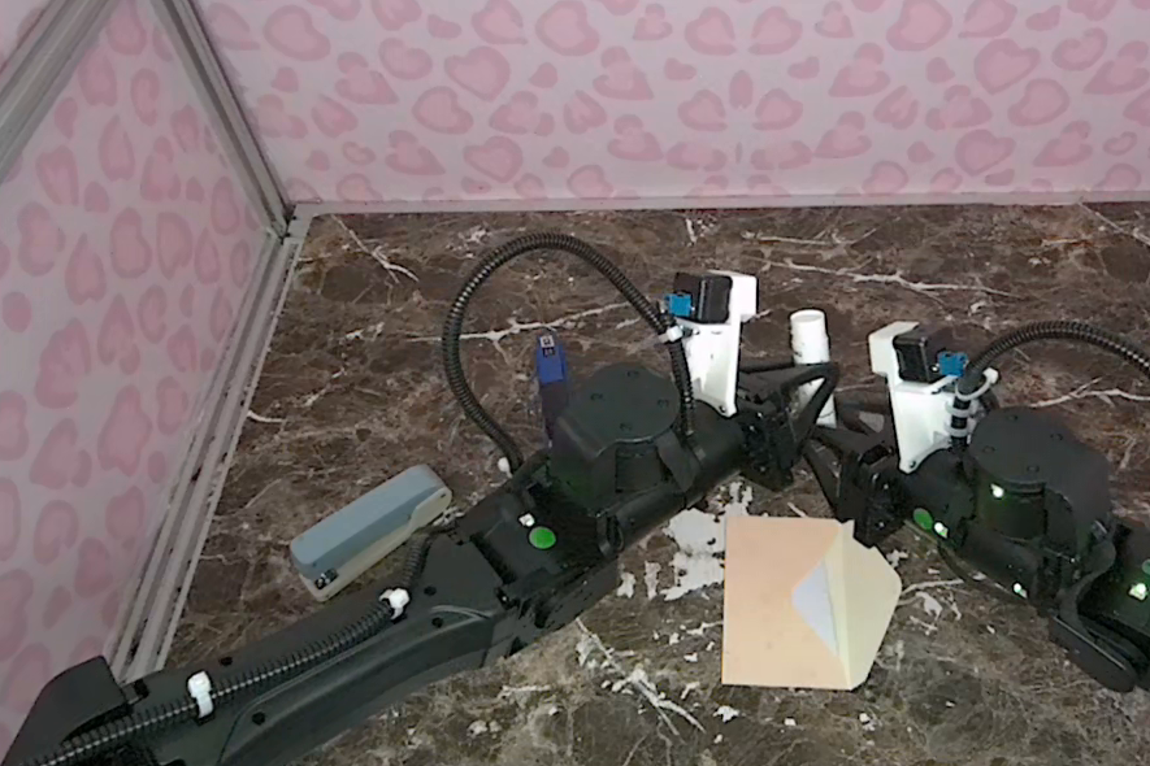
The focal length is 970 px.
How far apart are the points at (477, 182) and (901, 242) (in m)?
0.542
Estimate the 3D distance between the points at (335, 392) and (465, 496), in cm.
20.9
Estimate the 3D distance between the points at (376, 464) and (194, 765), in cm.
59.4
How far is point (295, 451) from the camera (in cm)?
101.4
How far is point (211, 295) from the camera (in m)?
1.139
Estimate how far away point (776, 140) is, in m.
1.193
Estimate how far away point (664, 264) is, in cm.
117.5
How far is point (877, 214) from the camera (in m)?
1.225
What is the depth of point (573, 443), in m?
0.532
